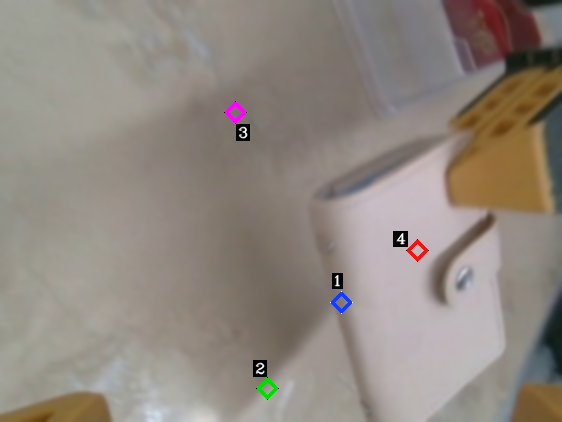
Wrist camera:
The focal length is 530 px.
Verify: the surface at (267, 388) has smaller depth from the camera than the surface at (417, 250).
No.

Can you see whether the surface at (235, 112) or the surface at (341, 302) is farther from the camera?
That would be the surface at (235, 112).

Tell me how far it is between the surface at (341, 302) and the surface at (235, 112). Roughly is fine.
Around 5 inches.

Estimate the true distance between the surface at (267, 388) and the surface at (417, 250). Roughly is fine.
approx 4 inches

